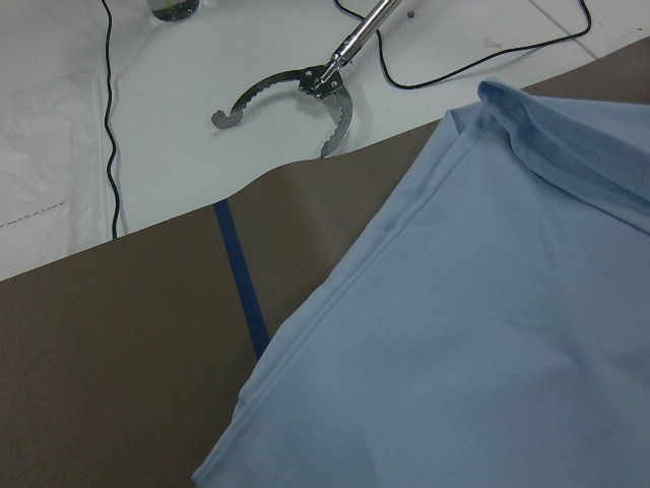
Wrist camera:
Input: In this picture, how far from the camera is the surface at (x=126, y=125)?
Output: 55.2 cm
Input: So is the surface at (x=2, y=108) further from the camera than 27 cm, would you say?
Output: yes
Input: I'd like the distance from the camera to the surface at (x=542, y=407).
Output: 23.2 cm
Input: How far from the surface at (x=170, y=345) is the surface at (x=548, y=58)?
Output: 48.6 cm
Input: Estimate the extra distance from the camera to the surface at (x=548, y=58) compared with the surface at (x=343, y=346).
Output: 25.8 cm
